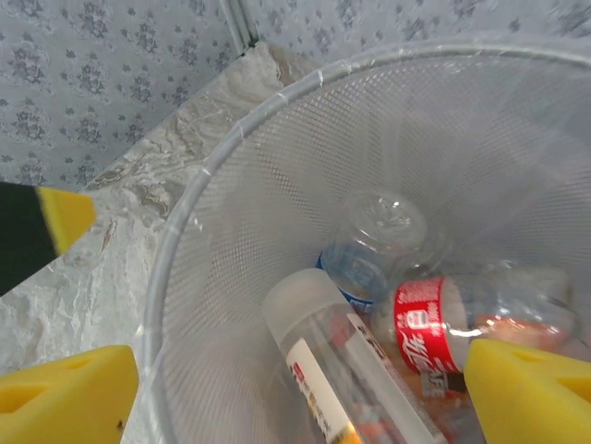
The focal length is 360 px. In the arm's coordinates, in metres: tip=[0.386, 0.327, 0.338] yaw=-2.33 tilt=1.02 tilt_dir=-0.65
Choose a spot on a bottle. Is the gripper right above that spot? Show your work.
Bottle: pixel (380, 228)
Spot straight below the gripper: (339, 405)
Offset right in the picture ≈ 0.038 m
Offset up in the picture ≈ 0.116 m
Picture right, in the arm's axes = (cos(yaw), sin(yaw)) = (cos(-2.33), sin(-2.33)) = (-0.688, -0.725)
Picture up, in the arm's axes = (-sin(yaw), cos(yaw)) = (0.725, -0.688)
Move = offset right · picture right + offset up · picture up = 0.038 · (-0.688, -0.725) + 0.116 · (0.725, -0.688) = (0.058, -0.107) m
Goal = tip + move = (0.386, 0.327) + (0.058, -0.107) = (0.444, 0.220) m
Length of the move = √(0.058² + (-0.107)²) = 0.122 m
Lined up (within 0.02 m)? 0.122 ≥ 0.02, so no
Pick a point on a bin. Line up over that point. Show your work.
Bin: pixel (475, 127)
Spot straight below the gripper: (339, 405)
Offset right in the picture ≈ 0.098 m
Offset up in the picture ≈ 0.144 m
Picture right, in the arm's axes = (cos(yaw), sin(yaw)) = (cos(-2.33), sin(-2.33)) = (-0.688, -0.725)
Picture up, in the arm's axes = (-sin(yaw), cos(yaw)) = (0.725, -0.688)
Move = offset right · picture right + offset up · picture up = 0.098 · (-0.688, -0.725) + 0.144 · (0.725, -0.688) = (0.037, -0.170) m
Goal = tip + move = (0.386, 0.327) + (0.037, -0.170) = (0.423, 0.157) m
Length of the move = √(0.037² + (-0.170)²) = 0.174 m
Lined up before moving (within 0.02 m)? 0.174 ≥ 0.02, so no
